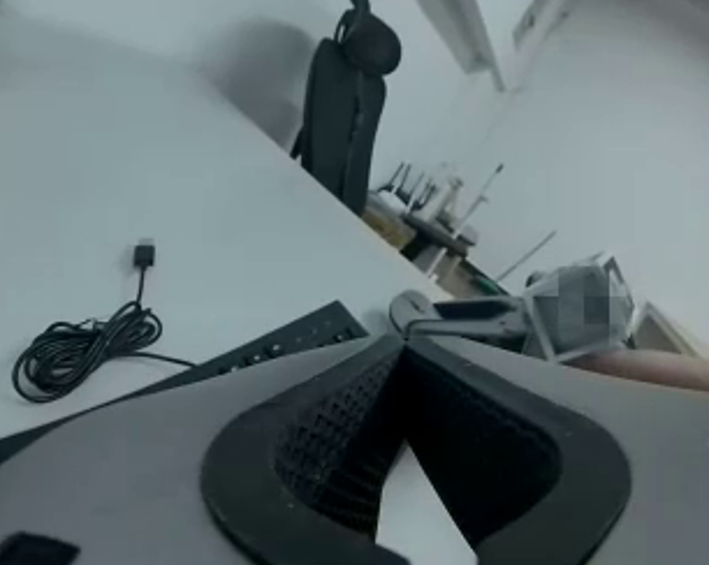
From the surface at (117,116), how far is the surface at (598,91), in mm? 3039
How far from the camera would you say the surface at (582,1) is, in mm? 1847
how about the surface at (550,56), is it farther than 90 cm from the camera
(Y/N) Y.
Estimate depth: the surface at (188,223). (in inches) 12.9
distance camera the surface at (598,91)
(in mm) 2047
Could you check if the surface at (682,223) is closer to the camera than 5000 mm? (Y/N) Y.
